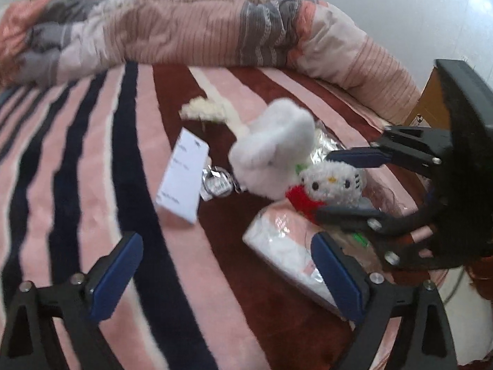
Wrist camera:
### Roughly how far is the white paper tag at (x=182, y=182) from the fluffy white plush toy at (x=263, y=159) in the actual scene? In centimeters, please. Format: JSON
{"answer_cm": 6.9}

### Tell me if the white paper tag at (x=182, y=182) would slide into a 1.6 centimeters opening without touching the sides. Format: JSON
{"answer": false}

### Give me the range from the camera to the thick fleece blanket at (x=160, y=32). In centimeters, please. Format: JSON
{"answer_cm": 40.4}

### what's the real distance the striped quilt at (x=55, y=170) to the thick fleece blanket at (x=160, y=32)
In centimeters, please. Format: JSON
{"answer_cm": 39.1}

